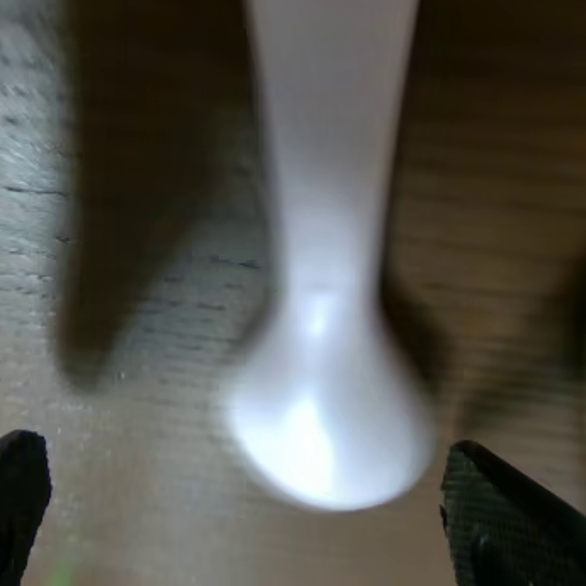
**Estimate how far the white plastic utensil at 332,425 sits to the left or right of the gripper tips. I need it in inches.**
Right 0.6 in.

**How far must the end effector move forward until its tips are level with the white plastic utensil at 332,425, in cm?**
Roughly 0.6 cm.

